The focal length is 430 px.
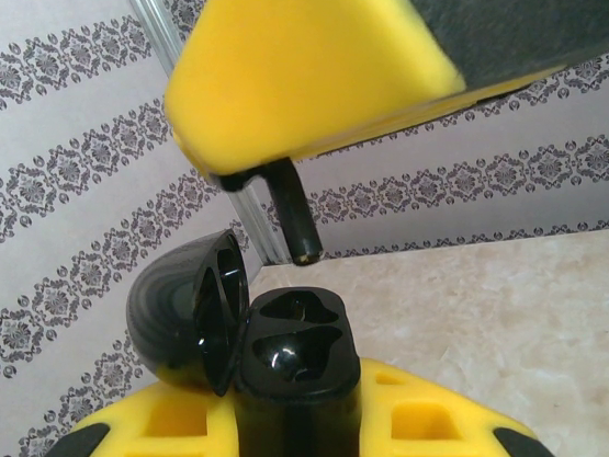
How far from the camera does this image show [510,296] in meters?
0.538

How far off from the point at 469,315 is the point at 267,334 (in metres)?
0.516

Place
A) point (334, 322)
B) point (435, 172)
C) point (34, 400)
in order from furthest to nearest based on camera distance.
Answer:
point (435, 172), point (34, 400), point (334, 322)

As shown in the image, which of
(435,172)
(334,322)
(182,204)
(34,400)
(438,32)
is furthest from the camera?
(182,204)

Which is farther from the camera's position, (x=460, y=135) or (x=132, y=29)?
(x=132, y=29)

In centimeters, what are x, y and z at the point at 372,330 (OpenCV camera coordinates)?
(9.1, 13.7, 58.3)

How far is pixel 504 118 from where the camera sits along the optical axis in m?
0.613

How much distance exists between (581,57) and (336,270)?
27.66 inches

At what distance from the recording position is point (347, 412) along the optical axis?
61mm

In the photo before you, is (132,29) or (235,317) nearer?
(235,317)

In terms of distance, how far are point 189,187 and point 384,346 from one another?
1.444ft

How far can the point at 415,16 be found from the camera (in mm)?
50

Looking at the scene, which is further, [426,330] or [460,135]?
[460,135]

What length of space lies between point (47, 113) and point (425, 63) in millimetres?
643

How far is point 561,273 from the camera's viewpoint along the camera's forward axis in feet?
1.764

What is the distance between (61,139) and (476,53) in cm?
64.4

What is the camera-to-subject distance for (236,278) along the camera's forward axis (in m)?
0.092

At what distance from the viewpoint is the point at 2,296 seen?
0.496 meters

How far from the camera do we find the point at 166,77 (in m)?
0.754

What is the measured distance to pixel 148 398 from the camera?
68mm

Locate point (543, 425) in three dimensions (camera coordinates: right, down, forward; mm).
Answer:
(213, 176, 386)

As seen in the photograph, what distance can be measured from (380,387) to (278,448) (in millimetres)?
20

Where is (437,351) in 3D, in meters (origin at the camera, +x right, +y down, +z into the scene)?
(0.156, 0.144, 0.509)
